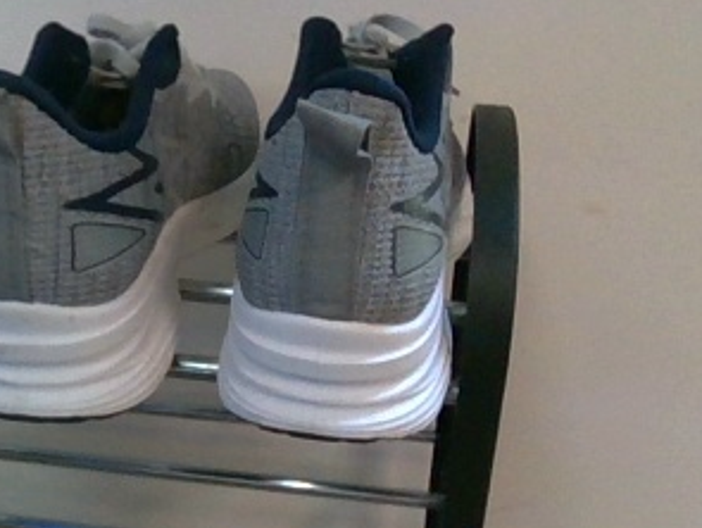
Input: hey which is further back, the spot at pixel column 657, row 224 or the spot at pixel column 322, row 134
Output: spot at pixel column 657, row 224
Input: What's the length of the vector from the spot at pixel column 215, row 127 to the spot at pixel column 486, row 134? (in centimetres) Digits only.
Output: 10.8
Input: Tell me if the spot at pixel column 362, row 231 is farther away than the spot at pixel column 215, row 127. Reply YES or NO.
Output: NO.
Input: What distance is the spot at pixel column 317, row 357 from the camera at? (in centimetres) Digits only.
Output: 31.4
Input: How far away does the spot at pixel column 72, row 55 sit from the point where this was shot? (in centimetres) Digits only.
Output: 33.6
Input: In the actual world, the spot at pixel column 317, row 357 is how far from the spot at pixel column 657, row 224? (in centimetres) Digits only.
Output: 31.3
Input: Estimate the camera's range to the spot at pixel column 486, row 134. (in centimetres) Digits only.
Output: 37.2
